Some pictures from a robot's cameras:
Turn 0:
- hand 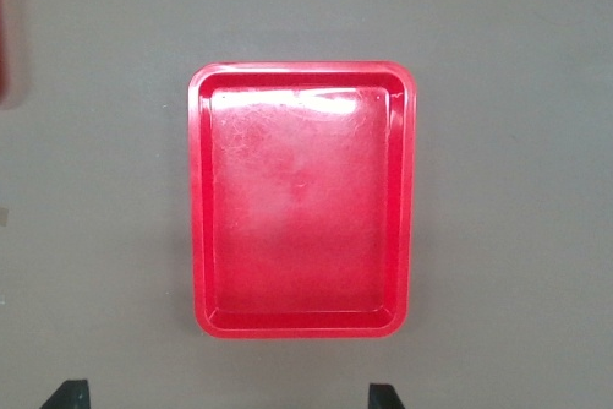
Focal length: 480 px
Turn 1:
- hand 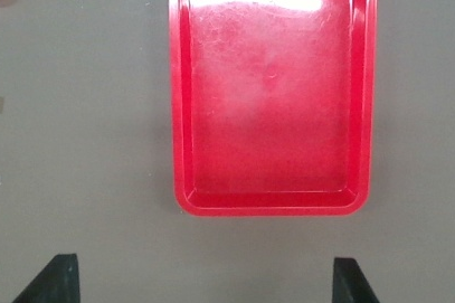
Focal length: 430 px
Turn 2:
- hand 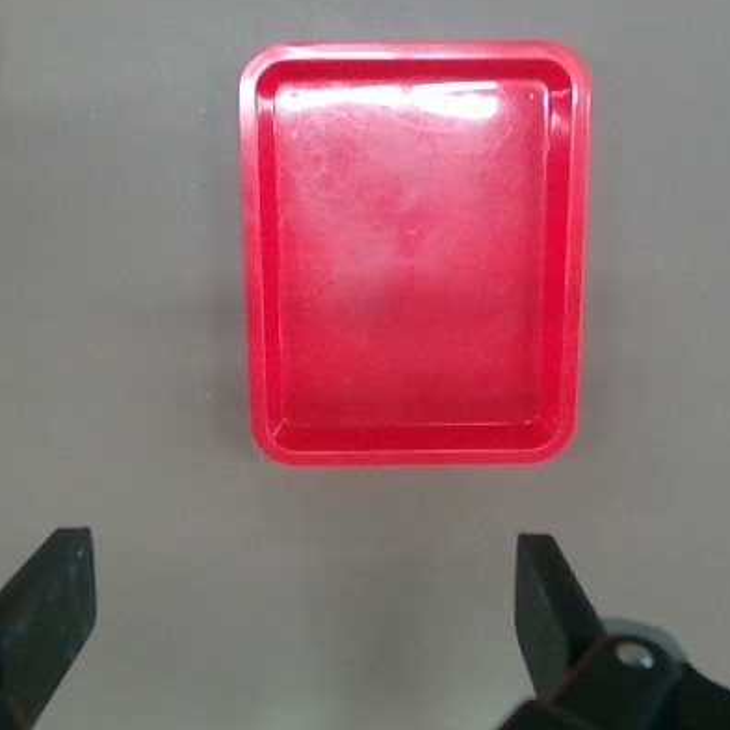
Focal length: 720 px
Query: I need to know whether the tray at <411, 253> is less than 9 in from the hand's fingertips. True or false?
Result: False
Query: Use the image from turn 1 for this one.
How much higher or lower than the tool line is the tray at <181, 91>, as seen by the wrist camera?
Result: 1.4 in up
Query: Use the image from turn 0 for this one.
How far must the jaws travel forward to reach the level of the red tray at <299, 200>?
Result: 17.2 in
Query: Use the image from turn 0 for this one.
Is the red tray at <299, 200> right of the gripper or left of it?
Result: Right
